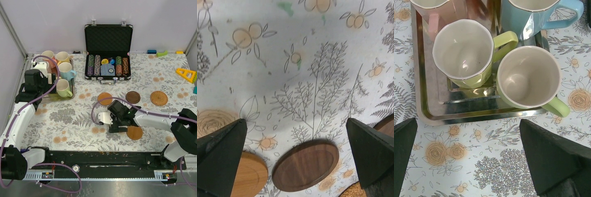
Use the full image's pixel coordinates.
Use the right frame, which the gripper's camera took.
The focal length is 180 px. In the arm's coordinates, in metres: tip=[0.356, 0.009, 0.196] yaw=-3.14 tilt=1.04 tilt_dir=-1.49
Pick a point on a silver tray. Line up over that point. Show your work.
Silver tray: pixel (430, 117)
Spot straight below the gripper: (481, 126)
Offset right in the image ≈ -0.096 m
Offset up in the image ≈ 0.016 m
Image right, in the arm's axes = (cos(yaw), sin(yaw)) = (cos(-3.14), sin(-3.14)) = (-1.000, -0.002)
Image up, in the arm's axes = (-sin(yaw), cos(yaw)) = (0.002, -1.000)
Move = offset right × image right + offset up × image up = -0.096 × (-1.000, -0.002) + 0.016 × (0.002, -1.000) = (0.096, -0.016) m
Target = tip + move = (0.356, 0.009) + (0.096, -0.016) = (0.452, -0.007) m
Length of the move = √(0.096² + (-0.016)²) = 0.097 m
Lined up already (within 0.02 m)? 0.097 ≥ 0.02, so no
